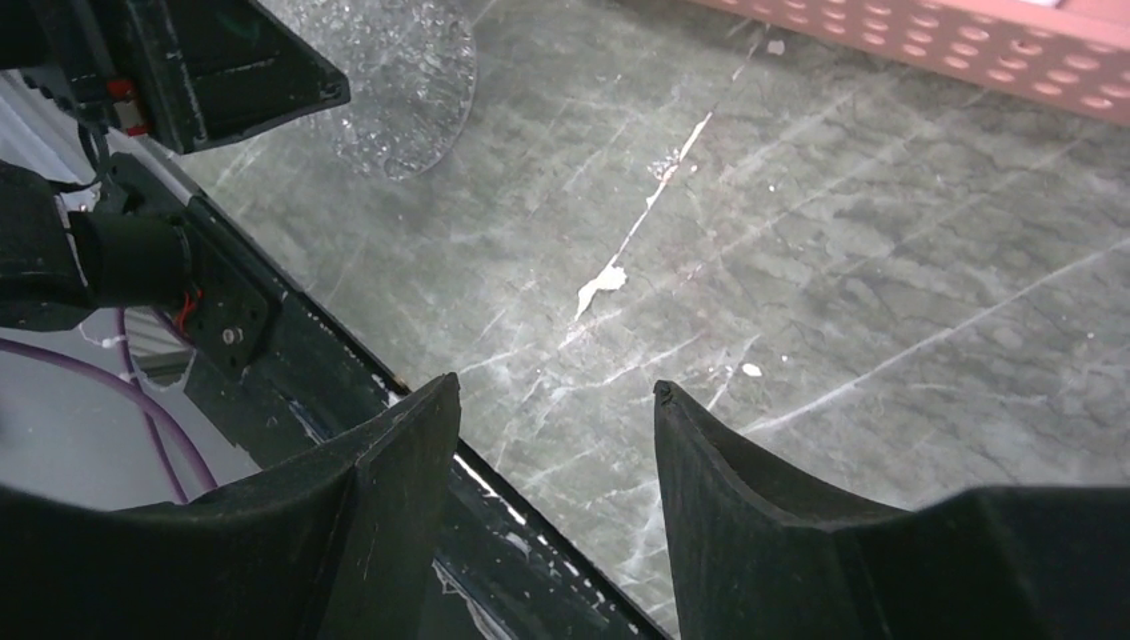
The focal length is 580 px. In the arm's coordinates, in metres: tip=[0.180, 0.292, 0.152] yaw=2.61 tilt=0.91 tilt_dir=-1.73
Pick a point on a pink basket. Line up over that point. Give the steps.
Pink basket: at (1045, 54)
Where the gripper would land: (690, 343)
Gap right in the image ≈ 0.119 m
Gap up in the image ≈ 0.093 m
Image right, in the arm's axes = (cos(yaw), sin(yaw)) = (cos(2.61), sin(2.61)) = (-0.862, 0.507)
Image up, in the arm's axes = (-sin(yaw), cos(yaw)) = (-0.507, -0.862)
Move = gap right × image right + gap up × image up = 0.119 × (-0.862, 0.507) + 0.093 × (-0.507, -0.862) = (-0.150, -0.020) m
Target = tip + move = (0.180, 0.292) + (-0.150, -0.020) = (0.030, 0.272) m
Distance to move = √((-0.150)² + (-0.020)²) = 0.151 m
Lined up to begin with (within 0.02 m)? 0.151 ≥ 0.02, so no
